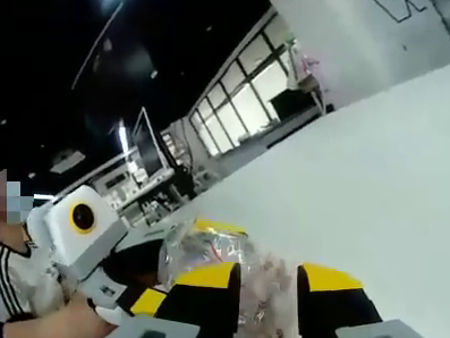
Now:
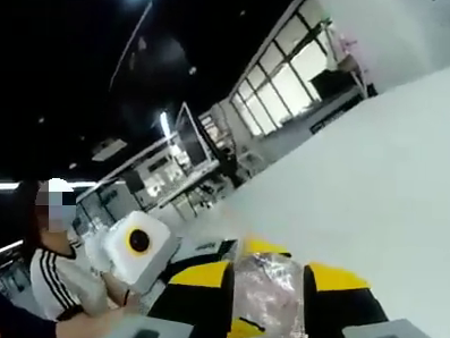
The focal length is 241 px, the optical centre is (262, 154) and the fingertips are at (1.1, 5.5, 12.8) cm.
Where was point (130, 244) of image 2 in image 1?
[73, 220]
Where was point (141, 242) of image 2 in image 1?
[85, 218]
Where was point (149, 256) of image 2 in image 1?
[92, 236]
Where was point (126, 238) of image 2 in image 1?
[69, 213]
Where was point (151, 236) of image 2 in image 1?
[96, 213]
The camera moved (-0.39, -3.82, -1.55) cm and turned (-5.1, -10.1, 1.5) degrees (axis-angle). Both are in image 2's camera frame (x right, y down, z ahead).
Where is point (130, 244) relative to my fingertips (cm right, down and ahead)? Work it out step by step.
Same point in image 1: (73, 220)
Lens distortion: noticeable, but triangulation still works here
With the camera's turn undone = (73, 220) rotated by (5.1, 10.1, -1.5) degrees = (138, 195)
Shift in y = 195 - 244 = -49 px
Pixels from centre = 195 - 154 = 41 px
Depth = (focal length × move down - pixels from centre × move ahead) / shift = (241 × (-3.82) - 41 × (-1.55)) / (-49) = (-920.62 - (-63.55)) / (-49) = -857.07 / (-49) = 17.5 cm
Right of the camera ≈ -11.4 cm
Down from the camera ≈ 7.7 cm
Offset = (right, down, depth) - fingertips = (-11.4, 7.7, 17.5) - (1.1, 5.5, 12.8) = (-12.5, 2.2, 4.7) cm
Would closing now pinch that exact spot? no
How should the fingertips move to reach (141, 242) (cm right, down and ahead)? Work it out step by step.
Same point in image 1: (85, 218)
Lens distortion: noticeable, but triangulation still works here
With the camera's turn undone = (85, 218) rotated by (5.1, 10.1, -1.5) degrees = (147, 194)
Shift in y = 194 - 242 = -48 px
Pixels from centre = 194 - 154 = 40 px
Depth = (focal length × move down - pixels from centre × move ahead) / shift = (241 × (-3.82) - 40 × (-1.55)) / (-48) = (-920.62 - (-62)) / (-48) = -858.62 / (-48) = 17.9 cm
Right of the camera ≈ -10.5 cm
Down from the camera ≈ 7.5 cm
Offset = (right, down, depth) - fingertips = (-10.5, 7.5, 17.9) - (1.1, 5.5, 12.8) = (-11.6, 2.0, 5.1) cm
Would closing now pinch that exact spot? no
